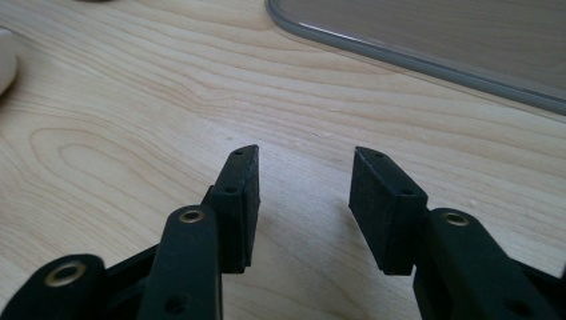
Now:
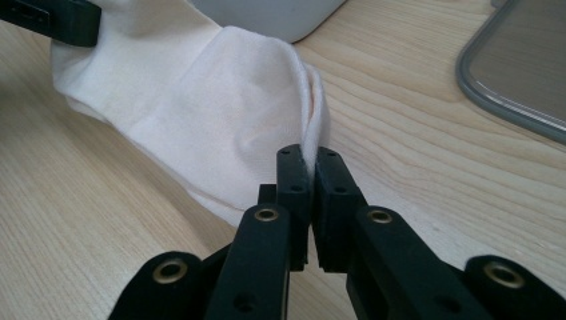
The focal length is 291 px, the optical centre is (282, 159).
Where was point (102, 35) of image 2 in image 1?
out of view
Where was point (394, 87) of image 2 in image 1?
[211, 24]
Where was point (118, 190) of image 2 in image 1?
out of view
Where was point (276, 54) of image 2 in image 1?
out of view
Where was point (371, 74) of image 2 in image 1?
[192, 15]
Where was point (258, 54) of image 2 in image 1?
out of view
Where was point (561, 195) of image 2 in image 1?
[341, 91]
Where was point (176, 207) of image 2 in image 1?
out of view
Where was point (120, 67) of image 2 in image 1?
out of view
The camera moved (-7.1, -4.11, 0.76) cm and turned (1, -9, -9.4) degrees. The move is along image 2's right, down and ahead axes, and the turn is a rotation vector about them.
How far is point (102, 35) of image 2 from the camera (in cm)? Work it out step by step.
Same point in image 1: out of view, so can't triangulate
Depth by eye ≈ 15.0 cm
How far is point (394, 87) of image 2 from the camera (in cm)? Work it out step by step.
Same point in image 1: (211, 24)
Lens distortion: small
With the camera's turn undone = (211, 24) rotated by (-1, 9, 9.4) degrees = (280, 27)
Parallax in x = 280 - 394 = -114 px
Pixels from centre = 280 - 282 = -2 px
Depth = (focal length × move right - pixels from centre × move ahead) / parallax = (291 × (-7.1) - (-2) × 0.76) / (-114) = (-2066.1 - (-1.52)) / (-114) = -2064.58 / (-114) = 18.1 cm
